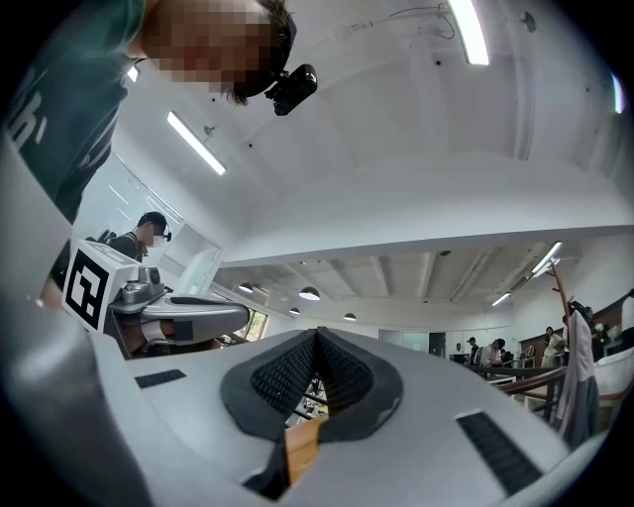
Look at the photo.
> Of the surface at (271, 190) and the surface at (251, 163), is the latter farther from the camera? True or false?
false
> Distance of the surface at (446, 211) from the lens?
I'd estimate 1.2 m.
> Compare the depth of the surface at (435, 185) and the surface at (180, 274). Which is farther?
That would be the surface at (180, 274).
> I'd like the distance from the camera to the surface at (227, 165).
It's roughly 2.6 m from the lens.
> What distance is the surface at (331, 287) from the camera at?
It's about 6.4 m away.
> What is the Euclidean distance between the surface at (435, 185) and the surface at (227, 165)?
3.6 m or so.
